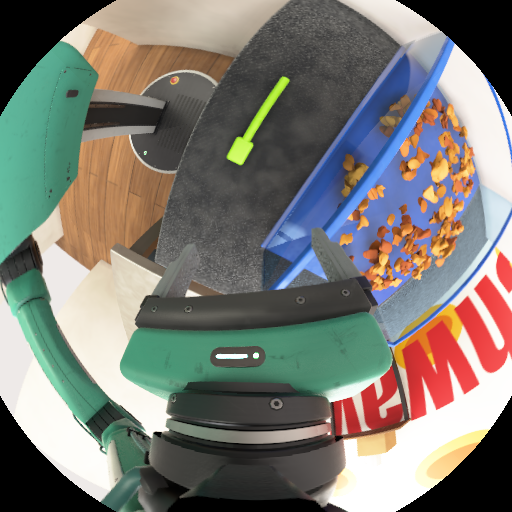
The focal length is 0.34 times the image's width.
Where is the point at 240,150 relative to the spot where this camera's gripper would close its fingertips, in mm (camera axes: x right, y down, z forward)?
(-25, -181, 115)

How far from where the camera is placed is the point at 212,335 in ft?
0.200

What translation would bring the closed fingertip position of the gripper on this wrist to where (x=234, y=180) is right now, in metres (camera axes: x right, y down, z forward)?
(-0.040, -0.141, 0.165)

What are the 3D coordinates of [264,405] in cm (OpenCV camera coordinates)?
(0.2, 3.8, 3.3)

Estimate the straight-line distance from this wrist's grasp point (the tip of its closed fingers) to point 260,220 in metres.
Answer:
0.226

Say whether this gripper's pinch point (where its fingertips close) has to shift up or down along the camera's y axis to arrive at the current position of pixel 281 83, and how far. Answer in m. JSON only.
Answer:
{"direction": "up", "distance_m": 0.287}

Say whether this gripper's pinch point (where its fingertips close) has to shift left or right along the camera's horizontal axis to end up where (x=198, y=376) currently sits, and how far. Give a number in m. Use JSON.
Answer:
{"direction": "left", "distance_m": 0.016}

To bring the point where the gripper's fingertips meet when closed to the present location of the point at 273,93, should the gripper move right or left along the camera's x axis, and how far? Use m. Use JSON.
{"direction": "right", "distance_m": 0.033}

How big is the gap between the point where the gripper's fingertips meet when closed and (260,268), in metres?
0.301

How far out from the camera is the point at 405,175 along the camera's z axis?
0.226m

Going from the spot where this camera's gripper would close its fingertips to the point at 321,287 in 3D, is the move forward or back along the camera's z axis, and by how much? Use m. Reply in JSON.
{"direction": "back", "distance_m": 0.090}

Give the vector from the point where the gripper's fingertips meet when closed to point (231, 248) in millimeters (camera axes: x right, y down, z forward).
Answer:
(-57, -8, 264)

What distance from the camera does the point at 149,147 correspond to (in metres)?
0.678

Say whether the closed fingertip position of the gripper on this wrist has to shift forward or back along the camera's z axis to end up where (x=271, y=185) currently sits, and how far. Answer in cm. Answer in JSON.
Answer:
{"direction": "forward", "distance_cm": 16.8}

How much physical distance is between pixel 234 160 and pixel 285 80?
185mm

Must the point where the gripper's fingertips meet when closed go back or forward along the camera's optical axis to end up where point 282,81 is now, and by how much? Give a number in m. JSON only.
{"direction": "forward", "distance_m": 0.029}

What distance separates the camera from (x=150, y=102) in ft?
1.443

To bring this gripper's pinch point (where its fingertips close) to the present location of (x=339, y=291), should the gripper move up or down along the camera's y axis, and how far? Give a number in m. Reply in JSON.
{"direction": "down", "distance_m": 0.027}
